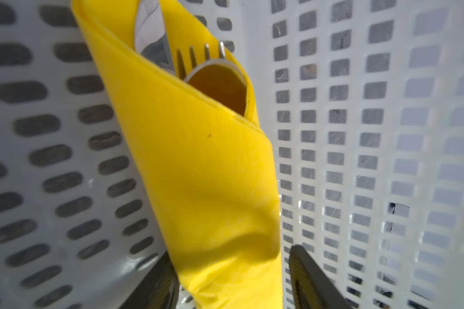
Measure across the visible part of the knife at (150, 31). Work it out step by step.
True span ≈ 1.1 cm
Edges: (134, 35), (165, 28)
Span in pixels = sqrt((165 - 134)^2 + (35 - 28)^2) = 32 px
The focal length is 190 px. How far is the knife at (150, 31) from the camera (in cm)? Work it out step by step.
Depth = focal length * true span / span in pixels = 190 * 1.1 / 32 = 6.5 cm
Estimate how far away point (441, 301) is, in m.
0.092
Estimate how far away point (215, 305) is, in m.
0.087
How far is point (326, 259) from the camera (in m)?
0.122
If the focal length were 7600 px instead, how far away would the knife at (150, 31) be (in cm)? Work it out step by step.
Depth = focal length * true span / span in pixels = 7600 * 1.1 / 32 = 261.2 cm
